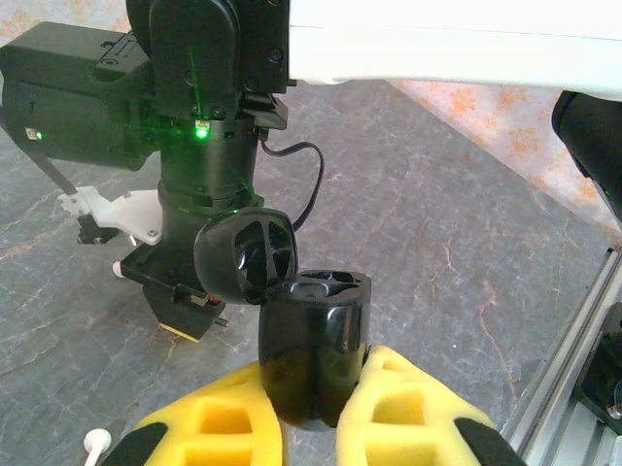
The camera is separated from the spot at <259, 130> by 21.7 cm.
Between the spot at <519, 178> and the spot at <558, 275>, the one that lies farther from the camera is the spot at <519, 178>.
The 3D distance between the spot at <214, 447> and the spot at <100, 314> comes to 30.8 cm.
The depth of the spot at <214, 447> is 5.6 cm.
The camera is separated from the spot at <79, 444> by 25.6 cm.
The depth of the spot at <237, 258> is 6.9 cm.
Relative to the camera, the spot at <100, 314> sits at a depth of 31.7 cm.
